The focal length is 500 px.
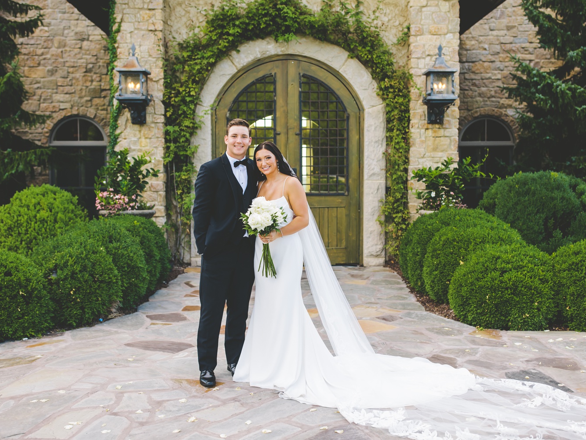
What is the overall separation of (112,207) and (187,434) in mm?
4708

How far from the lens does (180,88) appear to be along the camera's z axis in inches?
307

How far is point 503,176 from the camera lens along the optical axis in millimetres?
9364

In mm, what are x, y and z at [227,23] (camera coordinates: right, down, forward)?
(-1017, -3059, 7752)

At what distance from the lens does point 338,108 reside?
8.13m

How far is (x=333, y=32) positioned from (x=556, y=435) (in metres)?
6.80

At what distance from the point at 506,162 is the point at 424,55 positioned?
330 centimetres

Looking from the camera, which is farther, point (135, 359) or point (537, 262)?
point (537, 262)

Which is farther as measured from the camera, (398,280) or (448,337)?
(398,280)

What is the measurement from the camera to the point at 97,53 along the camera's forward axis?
9.50 m

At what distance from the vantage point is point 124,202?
6910mm

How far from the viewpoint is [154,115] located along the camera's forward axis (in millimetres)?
7691

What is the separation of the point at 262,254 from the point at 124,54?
5473 mm

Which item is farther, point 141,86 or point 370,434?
point 141,86

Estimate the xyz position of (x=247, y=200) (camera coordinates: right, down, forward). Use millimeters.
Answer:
(-324, -139, 3542)

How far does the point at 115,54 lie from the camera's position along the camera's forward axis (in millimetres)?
7673

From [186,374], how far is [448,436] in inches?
75.3

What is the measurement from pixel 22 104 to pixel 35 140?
0.69 metres

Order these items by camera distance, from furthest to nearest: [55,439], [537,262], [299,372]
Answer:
[537,262]
[299,372]
[55,439]

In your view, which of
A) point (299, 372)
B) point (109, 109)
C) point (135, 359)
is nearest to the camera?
point (299, 372)

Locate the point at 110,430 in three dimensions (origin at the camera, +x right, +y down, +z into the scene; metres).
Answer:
(-1.00, 1.16, 2.76)

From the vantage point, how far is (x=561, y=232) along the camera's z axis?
246 inches

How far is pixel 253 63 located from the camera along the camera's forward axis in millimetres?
8009
